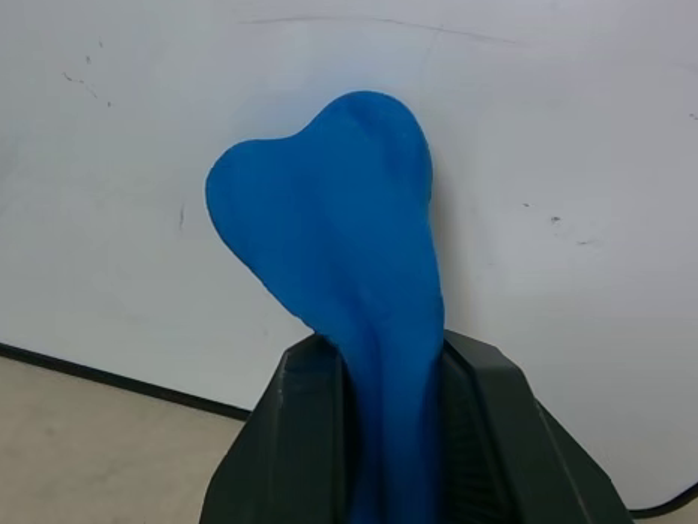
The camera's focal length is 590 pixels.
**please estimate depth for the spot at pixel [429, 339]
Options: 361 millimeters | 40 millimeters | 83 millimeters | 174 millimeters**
83 millimeters

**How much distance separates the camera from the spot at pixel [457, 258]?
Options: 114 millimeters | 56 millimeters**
114 millimeters

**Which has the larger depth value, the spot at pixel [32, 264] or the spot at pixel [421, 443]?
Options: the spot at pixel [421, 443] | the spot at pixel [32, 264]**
the spot at pixel [32, 264]

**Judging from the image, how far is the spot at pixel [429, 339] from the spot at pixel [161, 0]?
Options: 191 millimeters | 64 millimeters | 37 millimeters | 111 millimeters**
64 millimeters

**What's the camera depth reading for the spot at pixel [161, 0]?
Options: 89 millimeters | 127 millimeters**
89 millimeters

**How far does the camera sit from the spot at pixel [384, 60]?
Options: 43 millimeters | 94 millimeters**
94 millimeters

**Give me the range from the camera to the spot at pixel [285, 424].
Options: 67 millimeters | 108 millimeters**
67 millimeters

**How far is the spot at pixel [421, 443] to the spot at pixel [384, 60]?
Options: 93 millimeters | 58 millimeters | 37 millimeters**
58 millimeters

